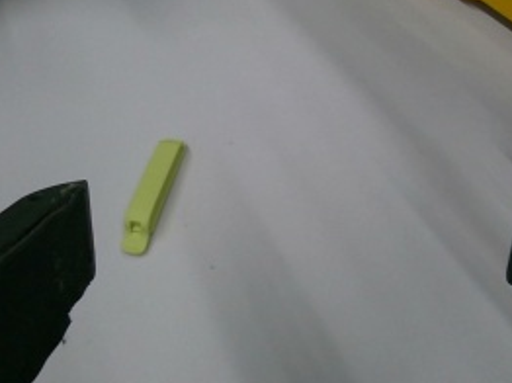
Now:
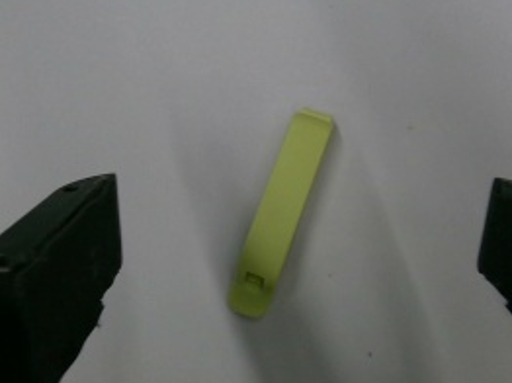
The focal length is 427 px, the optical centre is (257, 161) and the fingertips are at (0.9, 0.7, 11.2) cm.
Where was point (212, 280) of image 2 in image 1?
[110, 240]
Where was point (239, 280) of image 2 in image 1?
[125, 229]
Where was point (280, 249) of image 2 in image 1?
[148, 206]
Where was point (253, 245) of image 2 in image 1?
[132, 208]
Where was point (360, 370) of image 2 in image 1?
[208, 278]
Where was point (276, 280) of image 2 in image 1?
[148, 226]
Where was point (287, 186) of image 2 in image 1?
[153, 173]
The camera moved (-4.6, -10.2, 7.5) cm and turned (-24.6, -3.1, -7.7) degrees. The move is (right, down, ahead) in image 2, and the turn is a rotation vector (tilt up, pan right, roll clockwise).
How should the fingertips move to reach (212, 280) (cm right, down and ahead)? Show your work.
In image 1: (110, 240)
Lens distortion: small
Without the rotation = (110, 240) rotated by (24.6, 3.1, 7.7) degrees = (136, 35)
Shift in y = 35 - 280 = -245 px
Pixels from centre = 35 - 161 = -126 px
Depth = (focal length × move down - pixels from centre × move ahead) / shift = (427 × (-10.2) - (-126) × 7.5) / (-245) = (-4355.4 - (-945)) / (-245) = -3410.4 / (-245) = 13.9 cm
Right of the camera = (x - centre x) × depth / focal length = (212 - 257) × 13.9 / 427 = -1.5 cm
Down from the camera = (y - centre y) × depth / focal length = (280 - 161) × 13.9 / 427 = 3.9 cm
Offset = (right, down, depth) - fingertips = (-1.5, 3.9, 13.9) - (0.9, 0.7, 11.2) = (-2.4, 3.2, 2.7) cm
Would the fingertips close on that exact spot? no
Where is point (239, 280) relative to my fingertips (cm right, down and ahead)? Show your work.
In image 1: (125, 229)
Lens distortion: small
Without the rotation = (125, 229) rotated by (24.6, 3.1, 7.7) degrees = (151, 26)
Shift in y = 26 - 280 = -254 px
Pixels from centre = 26 - 161 = -135 px
Depth = (focal length × move down - pixels from centre × move ahead) / shift = (427 × (-10.2) - (-135) × 7.5) / (-254) = (-4355.4 - (-1012.5)) / (-254) = -3342.9 / (-254) = 13.2 cm
Right of the camera = (x - centre x) × depth / focal length = (239 - 257) × 13.2 / 427 = -0.6 cm
Down from the camera = (y - centre y) × depth / focal length = (280 - 161) × 13.2 / 427 = 3.7 cm
Offset = (right, down, depth) - fingertips = (-0.6, 3.7, 13.2) - (0.9, 0.7, 11.2) = (-1.5, 3.0, 2.0) cm
Would the fingertips close on that exact spot? no
